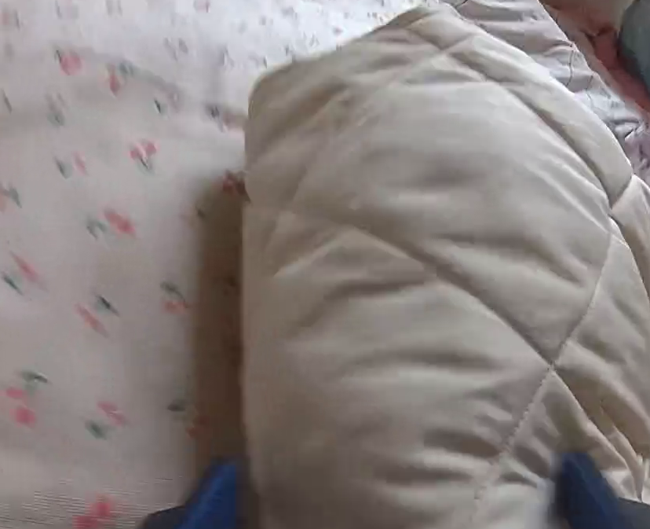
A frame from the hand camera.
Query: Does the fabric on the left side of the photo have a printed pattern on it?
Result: Yes, it has a small floral or fruit-like print in red and green.
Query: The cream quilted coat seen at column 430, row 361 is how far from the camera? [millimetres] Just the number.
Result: 110
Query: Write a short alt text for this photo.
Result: A cream quilted fabric item lies on a pale cloth with a red and green print, with blue gripper tips at the bottom edge.
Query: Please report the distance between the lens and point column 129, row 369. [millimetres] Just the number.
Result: 140
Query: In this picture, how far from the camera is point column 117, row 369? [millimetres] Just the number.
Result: 137
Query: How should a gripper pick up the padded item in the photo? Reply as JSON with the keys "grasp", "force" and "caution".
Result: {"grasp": "pinch a thick fold of the padded fabric between the jaws", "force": "gentle but firm enough that the soft fabric does not slip", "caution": "avoid catching the printed cloth underneath, and lift slowly in case it unfolds"}
